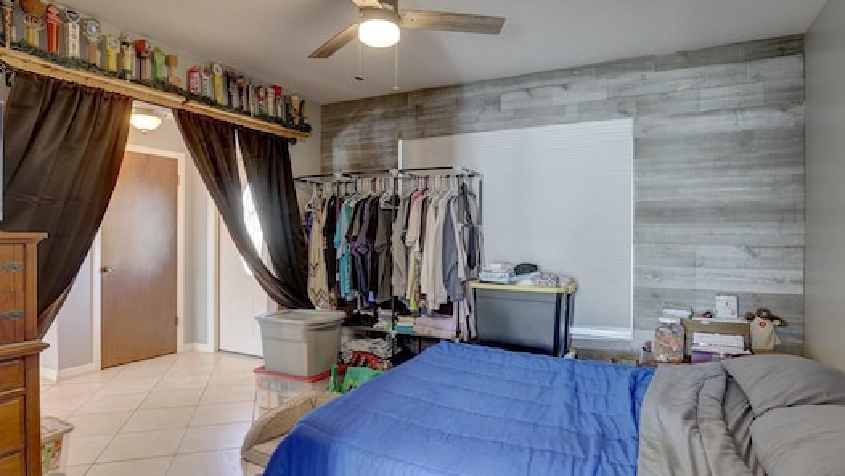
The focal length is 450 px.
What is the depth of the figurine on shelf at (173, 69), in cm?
297.3
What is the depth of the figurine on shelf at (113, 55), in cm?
261.5
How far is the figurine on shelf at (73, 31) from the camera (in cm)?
243.9
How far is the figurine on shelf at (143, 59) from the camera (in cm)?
277.1
